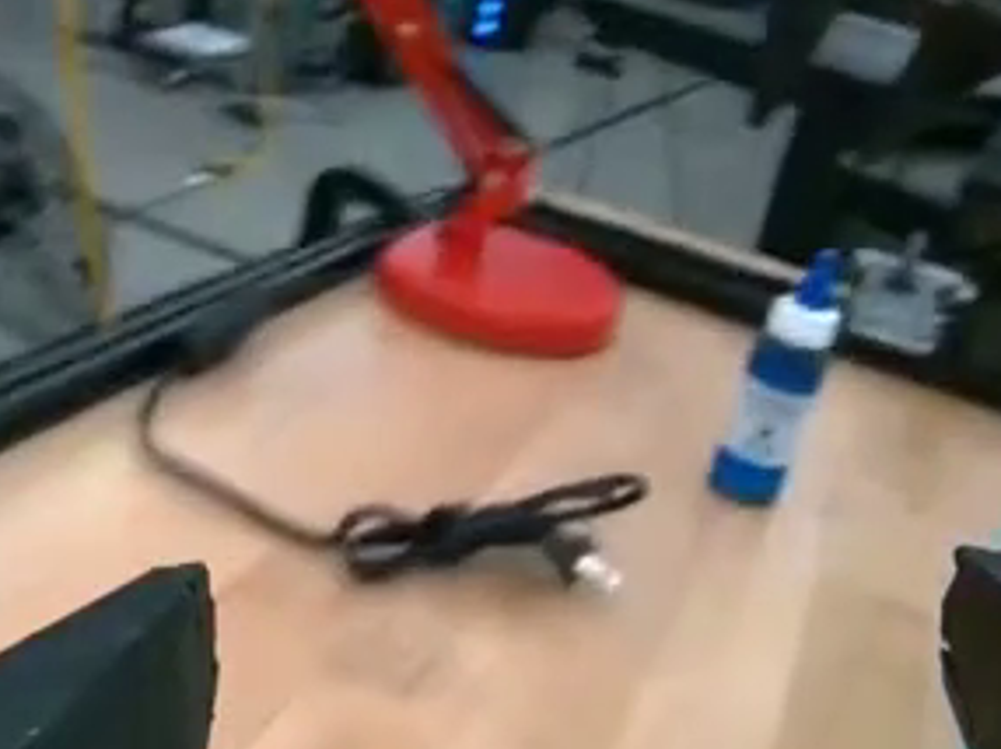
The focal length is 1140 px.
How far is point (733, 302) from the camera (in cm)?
79.4
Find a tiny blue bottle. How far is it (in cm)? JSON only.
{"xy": [796, 341], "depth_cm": 50.8}
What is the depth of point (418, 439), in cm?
53.6
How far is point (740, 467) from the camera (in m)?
0.539
